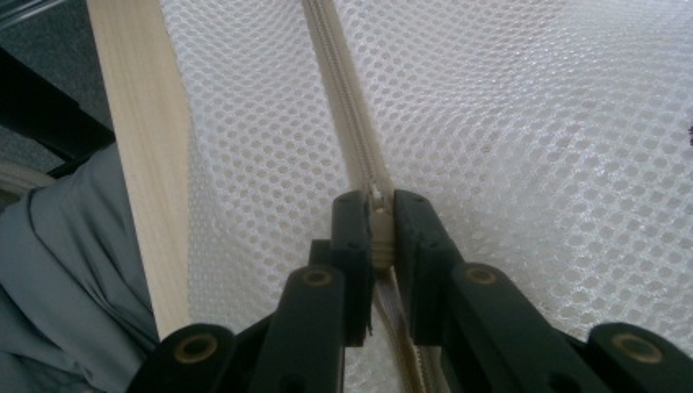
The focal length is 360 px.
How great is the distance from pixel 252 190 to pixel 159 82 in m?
0.088

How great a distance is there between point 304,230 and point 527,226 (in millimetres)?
74

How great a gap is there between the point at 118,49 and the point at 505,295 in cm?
20.1

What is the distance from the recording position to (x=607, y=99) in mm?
126

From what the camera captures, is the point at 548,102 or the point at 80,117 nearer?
the point at 548,102

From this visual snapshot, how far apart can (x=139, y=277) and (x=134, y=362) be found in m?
0.048

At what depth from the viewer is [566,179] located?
124 millimetres

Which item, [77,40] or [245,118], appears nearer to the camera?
[245,118]

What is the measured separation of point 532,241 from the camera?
0.113 metres

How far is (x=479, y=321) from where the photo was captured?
58 millimetres

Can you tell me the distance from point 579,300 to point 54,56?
1.262 metres

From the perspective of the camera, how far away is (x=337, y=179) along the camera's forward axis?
122 mm

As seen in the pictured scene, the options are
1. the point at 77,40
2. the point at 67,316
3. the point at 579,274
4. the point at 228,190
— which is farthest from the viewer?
the point at 77,40

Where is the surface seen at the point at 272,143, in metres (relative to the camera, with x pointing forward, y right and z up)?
(0.130, -0.027, 0.019)

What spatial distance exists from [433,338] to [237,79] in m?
0.120

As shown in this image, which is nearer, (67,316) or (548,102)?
(548,102)

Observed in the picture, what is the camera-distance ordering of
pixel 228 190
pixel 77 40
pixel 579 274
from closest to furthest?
pixel 579 274 → pixel 228 190 → pixel 77 40

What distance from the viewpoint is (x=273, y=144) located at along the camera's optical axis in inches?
5.10

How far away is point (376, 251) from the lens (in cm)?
9.6

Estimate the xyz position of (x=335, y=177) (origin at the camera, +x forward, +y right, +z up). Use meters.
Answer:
(0.122, -0.003, 0.006)

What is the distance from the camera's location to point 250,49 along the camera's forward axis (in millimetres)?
150

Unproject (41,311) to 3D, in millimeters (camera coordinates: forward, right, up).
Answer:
(210, -181, -69)

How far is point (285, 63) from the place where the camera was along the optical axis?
0.146 m
